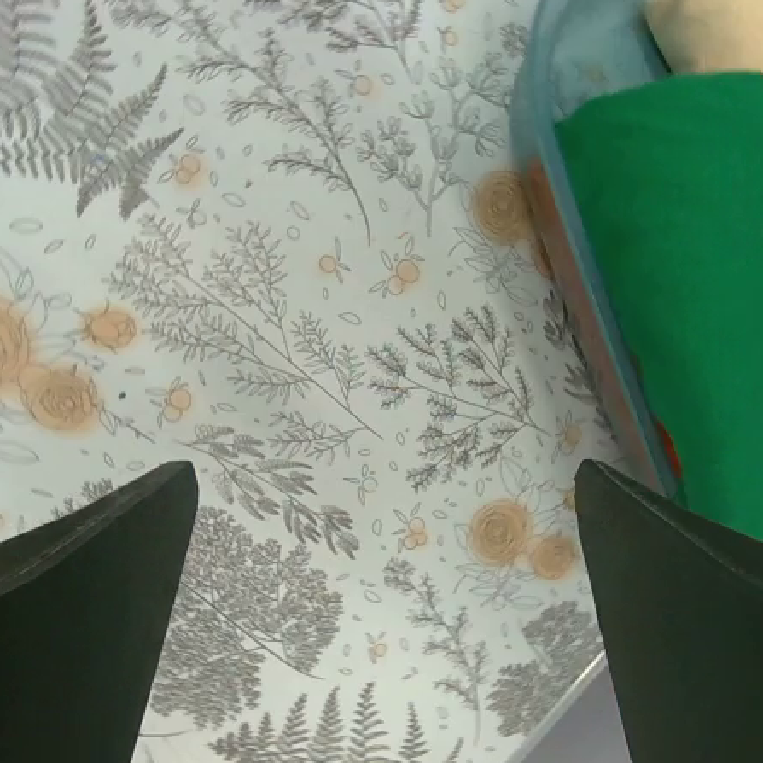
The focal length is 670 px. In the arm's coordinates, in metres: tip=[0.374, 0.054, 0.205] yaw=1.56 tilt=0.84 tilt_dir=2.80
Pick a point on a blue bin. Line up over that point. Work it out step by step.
Blue bin: pixel (582, 79)
Where the gripper would land: (258, 394)
Error right in the image ≈ 0.176 m
Error up in the image ≈ 0.168 m
Image right, in the arm's axes = (cos(yaw), sin(yaw)) = (cos(1.56), sin(1.56)) = (0.011, 1.000)
Image up, in the arm's axes = (-sin(yaw), cos(yaw)) = (-1.000, 0.011)
Move = error right · image right + error up · image up = 0.176 · (0.011, 1.000) + 0.168 · (-1.000, 0.011) = (-0.166, 0.178) m
New position = tip + move = (0.374, 0.054) + (-0.166, 0.178) = (0.208, 0.232) m
Length of the move = √((-0.166)² + 0.178²) = 0.243 m
Lined up to begin with (within 0.02 m)? 0.243 ≥ 0.02, so no
